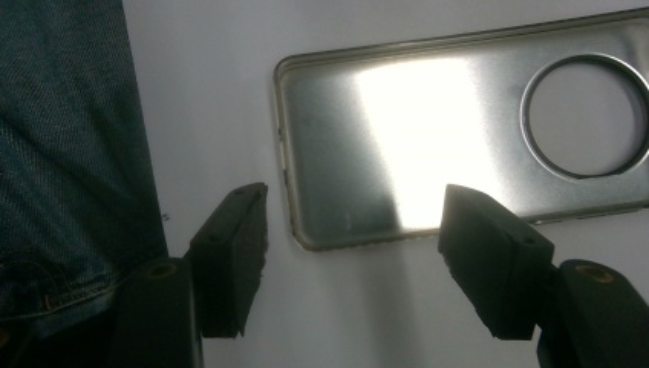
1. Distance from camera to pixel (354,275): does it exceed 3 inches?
yep
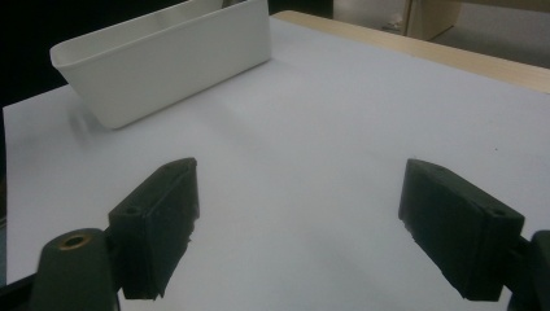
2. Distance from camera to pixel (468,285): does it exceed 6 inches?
nope
